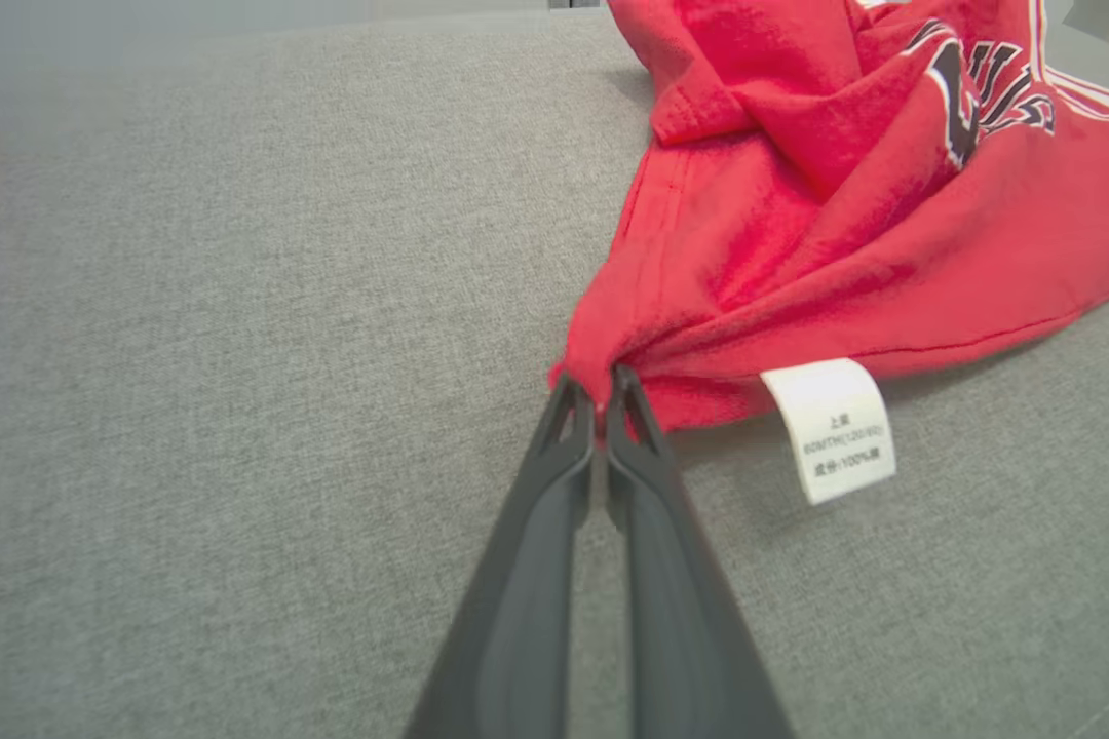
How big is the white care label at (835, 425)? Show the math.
Physical span: about 3.0 cm
Opposite edges: (813, 364), (859, 489)
Span in pixels = sqrt((859 - 813)^2 + (489 - 364)^2) = 133 px
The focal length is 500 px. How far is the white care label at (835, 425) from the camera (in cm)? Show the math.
Distance from the camera = focal length * physical span / span in pixels = 500 * 3.0 / 133 = 11.3 cm
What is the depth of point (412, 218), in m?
0.185
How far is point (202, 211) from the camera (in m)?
0.182
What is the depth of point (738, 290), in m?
0.173
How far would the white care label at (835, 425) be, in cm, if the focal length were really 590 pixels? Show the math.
Distance from the camera = focal length * physical span / span in pixels = 590 * 3.0 / 133 = 13.3 cm
